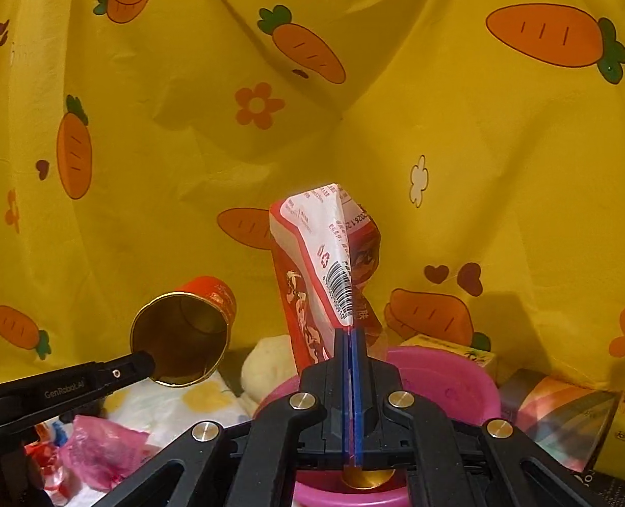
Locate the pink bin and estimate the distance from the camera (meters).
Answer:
(442, 383), 0.321 meters

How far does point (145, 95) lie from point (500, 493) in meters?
0.648

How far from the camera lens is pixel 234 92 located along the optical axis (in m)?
0.470

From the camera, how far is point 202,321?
0.750 ft

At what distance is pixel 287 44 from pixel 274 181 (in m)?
0.243

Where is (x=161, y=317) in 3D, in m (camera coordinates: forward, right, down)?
(0.208, -0.111, 0.046)

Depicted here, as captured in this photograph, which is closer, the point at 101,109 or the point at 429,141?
the point at 429,141

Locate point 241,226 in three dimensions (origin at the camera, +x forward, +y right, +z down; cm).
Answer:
(56.7, -13.0, -5.0)

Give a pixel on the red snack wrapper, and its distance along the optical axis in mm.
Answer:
[322,276], 143 mm

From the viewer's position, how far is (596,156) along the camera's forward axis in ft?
0.663

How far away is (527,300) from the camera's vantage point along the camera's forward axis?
322mm

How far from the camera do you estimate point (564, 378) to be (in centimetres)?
27.9

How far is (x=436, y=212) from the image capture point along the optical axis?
39.5 centimetres

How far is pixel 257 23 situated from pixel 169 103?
8.16 inches

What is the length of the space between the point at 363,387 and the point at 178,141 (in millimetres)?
556

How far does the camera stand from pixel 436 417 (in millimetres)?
66

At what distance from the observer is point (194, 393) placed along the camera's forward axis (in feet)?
1.420

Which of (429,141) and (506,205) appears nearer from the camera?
(506,205)

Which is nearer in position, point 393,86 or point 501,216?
point 501,216
